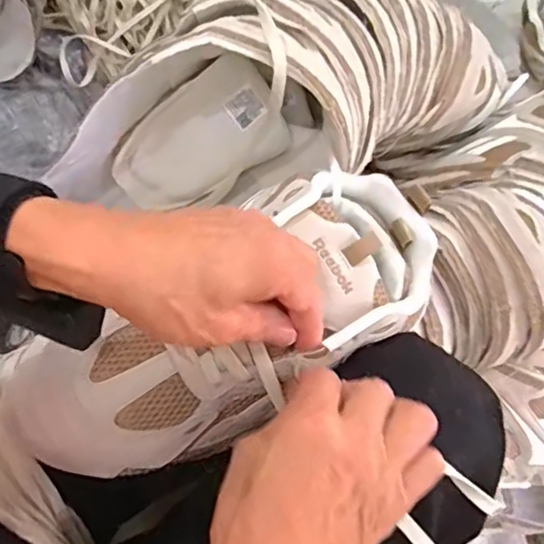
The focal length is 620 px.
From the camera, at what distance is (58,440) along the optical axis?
1.129 ft

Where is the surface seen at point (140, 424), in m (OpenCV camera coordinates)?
(-0.071, 0.082, 0.330)

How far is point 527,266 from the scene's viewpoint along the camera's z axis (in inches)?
18.38

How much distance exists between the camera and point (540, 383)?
0.55m

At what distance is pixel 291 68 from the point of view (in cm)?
37.2

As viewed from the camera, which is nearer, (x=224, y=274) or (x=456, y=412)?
(x=224, y=274)

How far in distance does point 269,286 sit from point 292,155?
0.22m

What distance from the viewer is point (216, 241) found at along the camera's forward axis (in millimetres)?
260

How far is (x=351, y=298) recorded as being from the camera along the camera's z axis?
0.34 m

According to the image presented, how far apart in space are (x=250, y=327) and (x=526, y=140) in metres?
0.33

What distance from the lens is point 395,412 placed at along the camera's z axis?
11.63 inches

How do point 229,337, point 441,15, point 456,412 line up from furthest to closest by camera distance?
point 441,15, point 456,412, point 229,337

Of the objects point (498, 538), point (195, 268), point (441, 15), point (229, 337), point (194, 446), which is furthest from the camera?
point (498, 538)

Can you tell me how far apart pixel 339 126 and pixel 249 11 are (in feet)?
0.31

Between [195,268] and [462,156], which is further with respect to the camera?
[462,156]

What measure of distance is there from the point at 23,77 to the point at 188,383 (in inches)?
21.58

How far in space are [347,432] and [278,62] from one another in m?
0.22

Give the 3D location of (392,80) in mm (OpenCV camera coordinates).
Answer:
(94, -149, 483)

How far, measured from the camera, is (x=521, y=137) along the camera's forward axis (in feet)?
1.67

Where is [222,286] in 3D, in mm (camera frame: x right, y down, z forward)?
(-21, 6, 258)

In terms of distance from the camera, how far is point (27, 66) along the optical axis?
0.72 metres

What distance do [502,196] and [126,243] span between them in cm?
33.7

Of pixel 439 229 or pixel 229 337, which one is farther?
pixel 439 229
